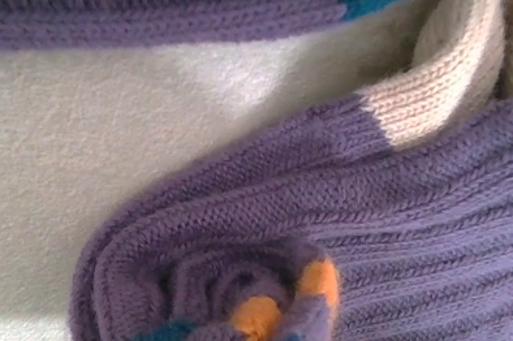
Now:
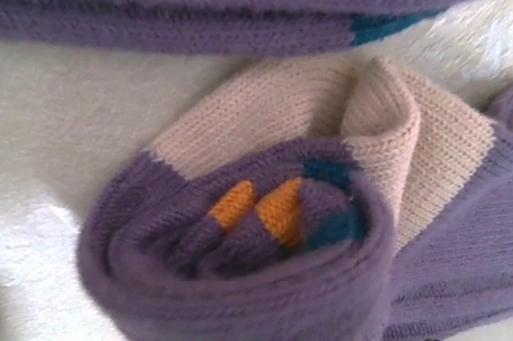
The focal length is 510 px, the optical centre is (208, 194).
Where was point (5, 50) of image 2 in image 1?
out of view
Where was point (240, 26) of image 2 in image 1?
[203, 9]
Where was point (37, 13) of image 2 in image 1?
out of view
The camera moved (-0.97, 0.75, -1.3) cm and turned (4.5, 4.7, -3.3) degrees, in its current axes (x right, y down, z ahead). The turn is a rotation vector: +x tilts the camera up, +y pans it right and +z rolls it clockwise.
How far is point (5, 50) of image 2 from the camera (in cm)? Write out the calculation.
Match in image 1: out of view, so can't triangulate
Depth ~ 7.8 cm
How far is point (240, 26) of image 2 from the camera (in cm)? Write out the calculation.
Match in image 1: (203, 9)
Lens distortion: small
Corrected for the turn = (203, 9) rotated by (-4.5, -4.7, 3.3) degrees = (171, 51)
Parallax in x = 171 - 240 = -69 px
Pixels from centre = 171 - 208 = -37 px
Depth = (focal length * move right - pixels from centre * move ahead) / parallax = (510 * (-0.97) - (-37) * (-1.3)) / (-69) = (-494.7 - 48.1) / (-69) = -542.8 / (-69) = 7.9 cm
